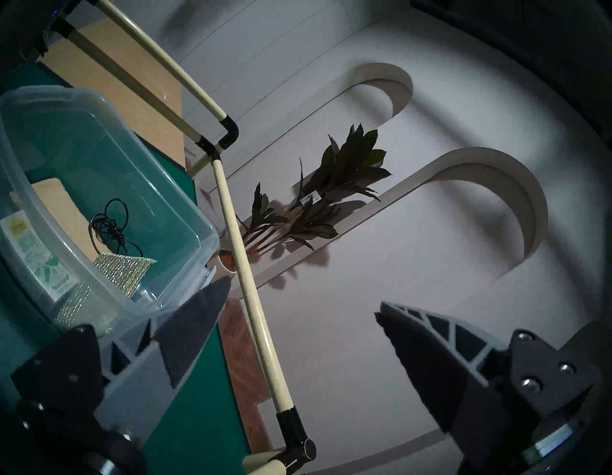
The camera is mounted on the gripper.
How far does the camera sit from the surface at <338, 71> in m? 2.16
For the surface at <498, 292> and the surface at <254, 158>, whose distance to the camera is larger? surface at <254, 158>
The surface at <422, 422> closer than 0.7m to the lens? Answer yes or no. No.
Measure the straight-line distance from the surface at <254, 158> to the surface at <498, 292>. I need it in m. 2.42
The surface at <338, 71> from the surface at <299, 99>, distance in m? 0.48
